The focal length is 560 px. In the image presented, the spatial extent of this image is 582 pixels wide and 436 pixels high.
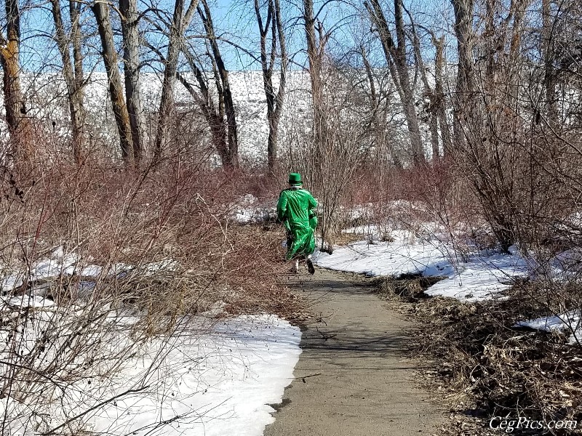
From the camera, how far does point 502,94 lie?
26.6 ft

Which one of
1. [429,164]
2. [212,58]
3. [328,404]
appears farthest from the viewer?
[212,58]

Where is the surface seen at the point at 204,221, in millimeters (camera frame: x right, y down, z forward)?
(-833, 31, 5391)

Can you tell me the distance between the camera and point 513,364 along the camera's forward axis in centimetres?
497

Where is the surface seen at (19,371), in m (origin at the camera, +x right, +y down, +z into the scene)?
(-1.61, 0.91, 3.33)

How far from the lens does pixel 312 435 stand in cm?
393

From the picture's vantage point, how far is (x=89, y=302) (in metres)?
3.86

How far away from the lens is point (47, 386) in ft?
11.3

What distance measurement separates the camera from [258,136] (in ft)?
136

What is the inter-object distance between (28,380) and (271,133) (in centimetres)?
1585

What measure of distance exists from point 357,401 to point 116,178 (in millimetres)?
5127

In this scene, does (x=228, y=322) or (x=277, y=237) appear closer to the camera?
(x=228, y=322)

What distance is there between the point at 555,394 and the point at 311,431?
1891mm

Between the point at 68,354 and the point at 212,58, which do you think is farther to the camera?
the point at 212,58

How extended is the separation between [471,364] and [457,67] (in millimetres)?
6031

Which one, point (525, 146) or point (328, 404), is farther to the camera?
point (525, 146)

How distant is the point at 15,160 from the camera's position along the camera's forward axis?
5098mm

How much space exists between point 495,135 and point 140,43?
9410 mm

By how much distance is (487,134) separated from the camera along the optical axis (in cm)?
860

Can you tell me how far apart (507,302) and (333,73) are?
27.0 ft

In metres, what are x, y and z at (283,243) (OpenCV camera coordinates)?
(-0.17, 0.54, 12.21)

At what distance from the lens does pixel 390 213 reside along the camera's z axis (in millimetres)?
14445

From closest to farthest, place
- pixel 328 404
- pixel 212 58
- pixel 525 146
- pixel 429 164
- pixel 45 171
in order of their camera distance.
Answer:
pixel 328 404 → pixel 45 171 → pixel 525 146 → pixel 429 164 → pixel 212 58
